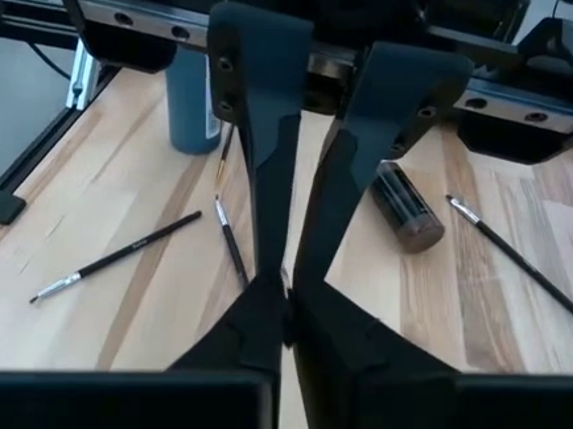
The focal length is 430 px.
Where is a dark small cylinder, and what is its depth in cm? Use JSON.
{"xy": [402, 205], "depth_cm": 33.7}
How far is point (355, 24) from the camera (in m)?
0.13
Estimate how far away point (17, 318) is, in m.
0.28
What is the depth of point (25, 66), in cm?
201.8
